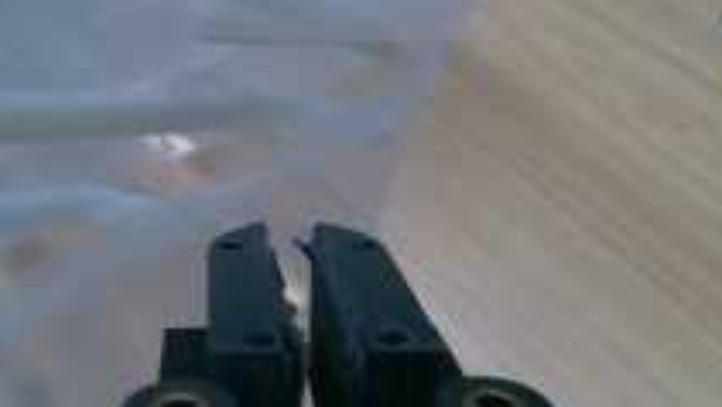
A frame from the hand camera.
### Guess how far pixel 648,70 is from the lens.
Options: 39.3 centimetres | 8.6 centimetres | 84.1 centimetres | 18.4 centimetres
39.3 centimetres

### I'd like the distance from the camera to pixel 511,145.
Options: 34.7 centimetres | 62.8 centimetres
34.7 centimetres

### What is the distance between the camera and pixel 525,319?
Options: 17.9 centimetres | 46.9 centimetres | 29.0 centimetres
29.0 centimetres

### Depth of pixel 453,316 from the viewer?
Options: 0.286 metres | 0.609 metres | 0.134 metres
0.286 metres

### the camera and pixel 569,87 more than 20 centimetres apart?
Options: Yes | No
Yes

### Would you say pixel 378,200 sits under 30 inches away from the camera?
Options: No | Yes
Yes

